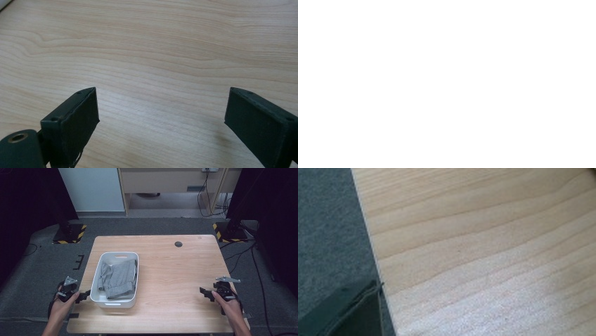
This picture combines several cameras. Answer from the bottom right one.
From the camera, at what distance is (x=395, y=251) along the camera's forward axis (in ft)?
0.480

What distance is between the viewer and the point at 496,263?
0.456 feet

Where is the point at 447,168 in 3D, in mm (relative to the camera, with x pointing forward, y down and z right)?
(168, -45, 1)

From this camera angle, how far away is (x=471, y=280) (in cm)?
13.6

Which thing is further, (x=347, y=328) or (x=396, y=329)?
(x=396, y=329)

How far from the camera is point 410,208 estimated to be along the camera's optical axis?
15.8cm

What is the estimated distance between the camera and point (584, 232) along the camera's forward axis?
0.469 feet

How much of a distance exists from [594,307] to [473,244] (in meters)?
0.062

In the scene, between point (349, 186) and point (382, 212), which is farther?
point (349, 186)

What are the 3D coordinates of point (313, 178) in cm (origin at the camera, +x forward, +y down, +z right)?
(98.9, -22.7, -41.1)

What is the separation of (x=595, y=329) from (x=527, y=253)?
4.5 cm

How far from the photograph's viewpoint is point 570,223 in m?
0.146

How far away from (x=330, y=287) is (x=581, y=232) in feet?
2.527

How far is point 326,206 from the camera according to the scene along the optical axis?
3.066 feet

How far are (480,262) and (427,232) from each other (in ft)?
0.102

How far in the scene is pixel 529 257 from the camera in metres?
0.139

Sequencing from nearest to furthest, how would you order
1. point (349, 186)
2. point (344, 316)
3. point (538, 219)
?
point (344, 316) → point (538, 219) → point (349, 186)

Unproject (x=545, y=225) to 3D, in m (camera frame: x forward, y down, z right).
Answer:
(0.147, -0.013, 0.049)

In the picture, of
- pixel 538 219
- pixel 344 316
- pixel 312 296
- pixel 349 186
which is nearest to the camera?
pixel 344 316

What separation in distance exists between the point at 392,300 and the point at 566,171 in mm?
114

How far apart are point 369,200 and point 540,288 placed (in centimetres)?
9.8

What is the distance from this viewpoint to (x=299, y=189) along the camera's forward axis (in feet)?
3.188
